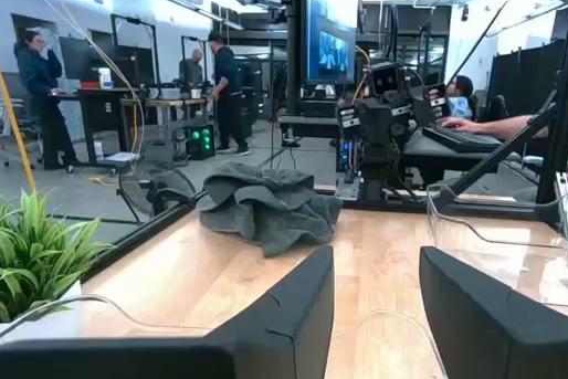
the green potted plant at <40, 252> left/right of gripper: left
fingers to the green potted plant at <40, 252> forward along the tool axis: 147 mm
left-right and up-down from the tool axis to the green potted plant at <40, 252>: left by 244 mm, down by 81 mm
